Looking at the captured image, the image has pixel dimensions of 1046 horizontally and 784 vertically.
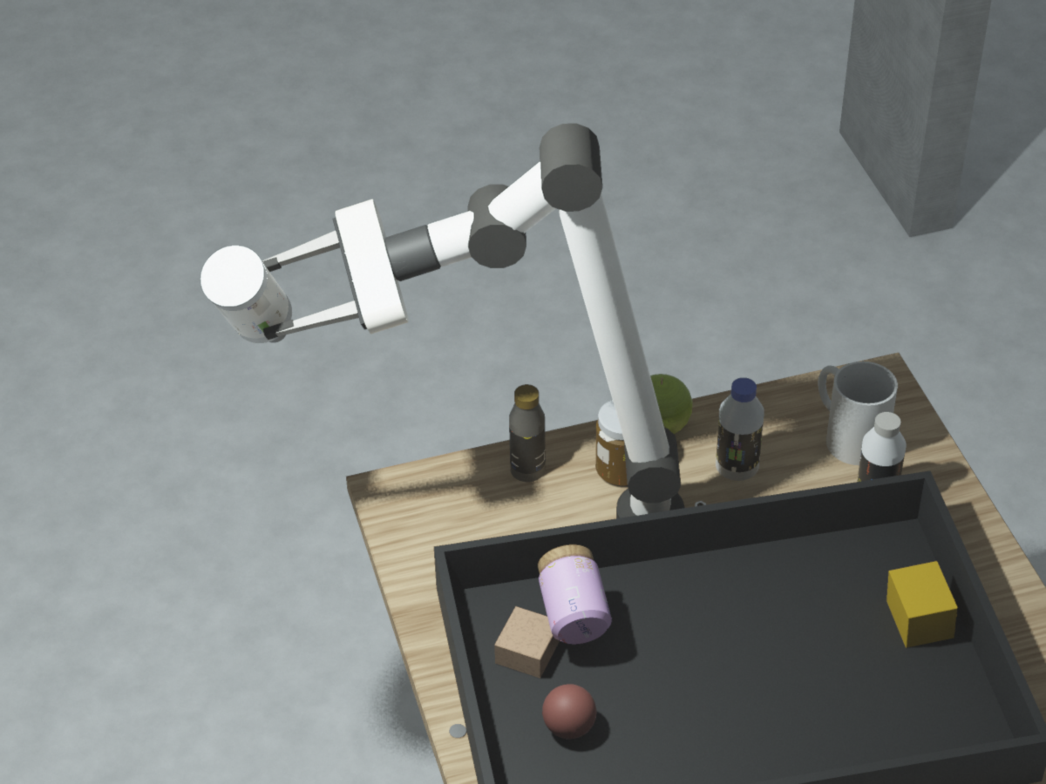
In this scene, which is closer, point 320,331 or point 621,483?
point 621,483

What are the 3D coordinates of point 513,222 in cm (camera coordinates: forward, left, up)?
(221.1, 1.0, 17.9)

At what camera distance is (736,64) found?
441.6cm

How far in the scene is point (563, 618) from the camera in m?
2.330

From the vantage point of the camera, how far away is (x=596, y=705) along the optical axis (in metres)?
2.349

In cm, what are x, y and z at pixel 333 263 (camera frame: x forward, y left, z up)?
(397.7, 36.0, 24.4)

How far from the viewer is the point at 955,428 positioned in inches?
143.55

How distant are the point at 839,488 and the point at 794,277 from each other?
149.4 cm

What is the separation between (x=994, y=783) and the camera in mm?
2257

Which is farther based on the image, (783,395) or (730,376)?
(730,376)

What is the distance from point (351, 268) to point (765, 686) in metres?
0.662

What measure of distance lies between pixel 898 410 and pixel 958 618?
0.345 metres

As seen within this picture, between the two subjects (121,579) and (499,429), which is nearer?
(121,579)

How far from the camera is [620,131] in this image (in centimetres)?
425.5

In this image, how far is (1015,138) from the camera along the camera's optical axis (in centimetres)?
422.3

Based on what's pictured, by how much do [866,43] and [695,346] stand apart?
70.7 centimetres

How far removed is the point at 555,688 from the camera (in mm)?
2305
